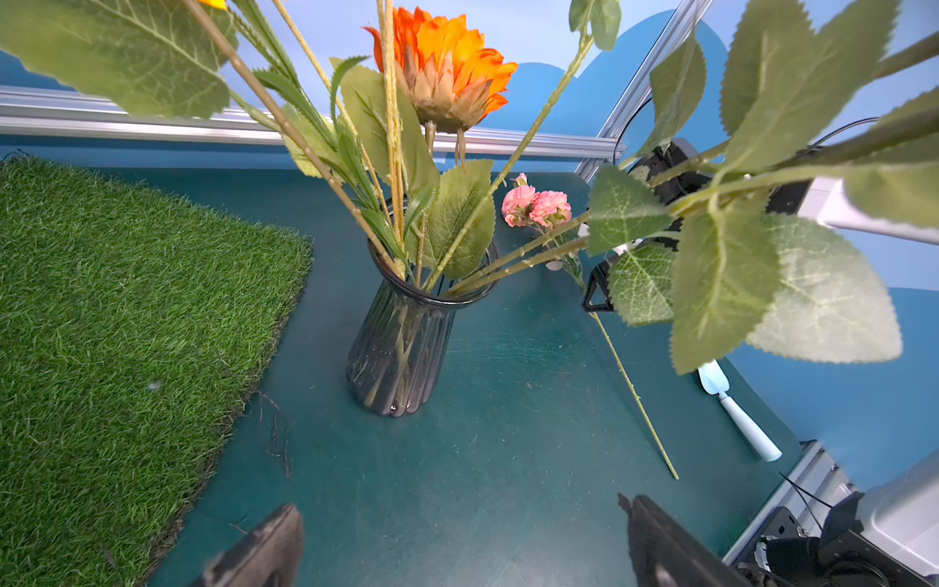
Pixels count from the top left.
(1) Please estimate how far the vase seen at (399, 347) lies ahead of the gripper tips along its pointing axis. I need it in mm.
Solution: ~174 millimeters.
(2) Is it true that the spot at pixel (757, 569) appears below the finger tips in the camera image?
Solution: Yes.
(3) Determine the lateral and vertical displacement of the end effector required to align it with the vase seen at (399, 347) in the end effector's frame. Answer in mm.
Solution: Left: 54 millimeters / down: 57 millimeters.
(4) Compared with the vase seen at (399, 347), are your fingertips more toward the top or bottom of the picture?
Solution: Bottom.
